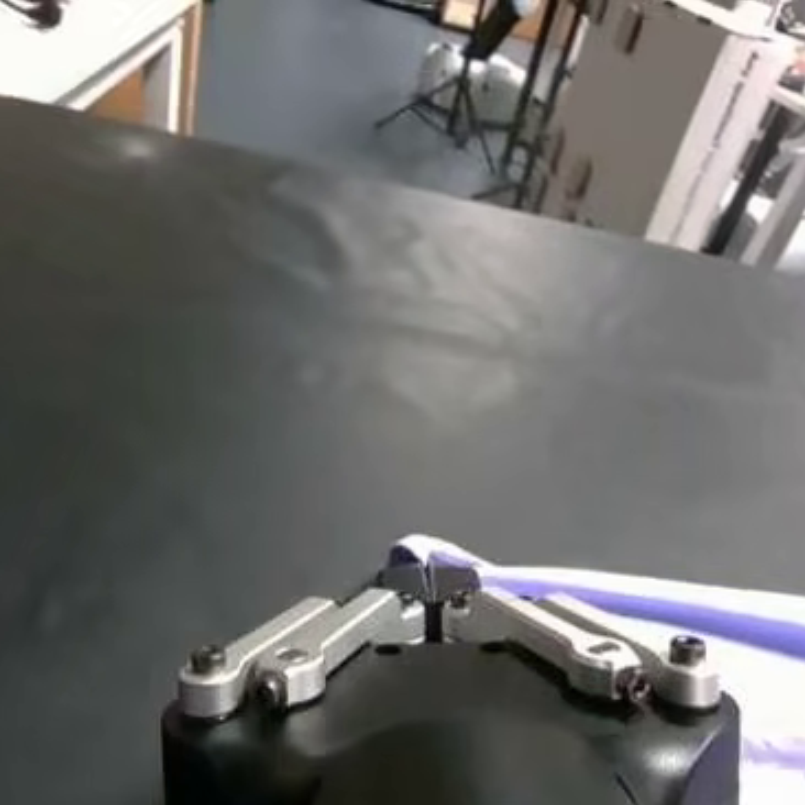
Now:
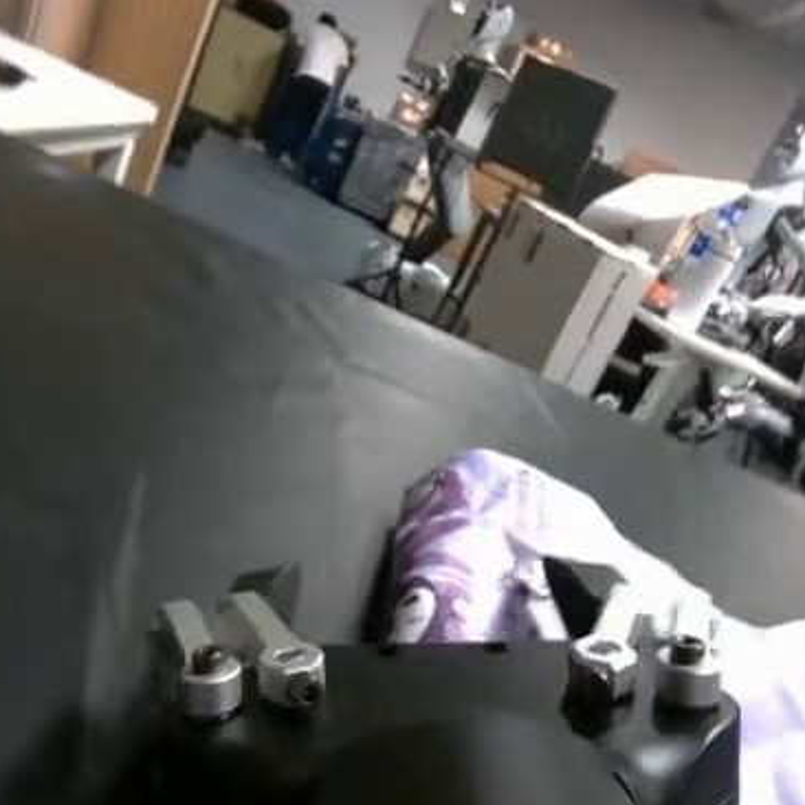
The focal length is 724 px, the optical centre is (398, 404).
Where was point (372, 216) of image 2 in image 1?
[421, 9]
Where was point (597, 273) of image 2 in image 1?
[722, 60]
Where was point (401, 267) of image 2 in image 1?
[469, 69]
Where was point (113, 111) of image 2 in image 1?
[160, 7]
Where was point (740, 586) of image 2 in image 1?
out of view
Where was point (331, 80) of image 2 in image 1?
out of view
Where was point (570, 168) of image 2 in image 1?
out of view
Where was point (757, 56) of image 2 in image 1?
out of view
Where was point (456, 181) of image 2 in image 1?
out of view
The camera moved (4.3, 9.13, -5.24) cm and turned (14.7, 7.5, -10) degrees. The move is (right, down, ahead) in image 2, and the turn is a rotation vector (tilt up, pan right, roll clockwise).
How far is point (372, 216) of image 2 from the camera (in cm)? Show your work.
Match in image 1: (421, 9)
Lens distortion: small
With the camera's turn undone = (421, 9) rotated by (-14.7, -7.5, 10) degrees = (375, 225)
Disparity in y = 225 - 216 = 9 px, too small to triangulate
Depth by eye ≈ 639.6 cm
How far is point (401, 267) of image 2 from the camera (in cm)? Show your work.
Match in image 1: (469, 69)
Lens distortion: small
With the camera's turn undone = (469, 69) rotated by (-14.7, -7.5, 10) degrees = (409, 283)
Disparity in y = 283 - 267 = 16 px
Pixels from centre = 283 - 404 = -121 px
Depth = (focal length · move down - pixels from centre · move ahead) / disparity = (724 · 9.13 - (-121) · (-5.24)) / 16 = (6610.12 - 634.04) / 16 = 5976.08 / 16 = 373.5 cm
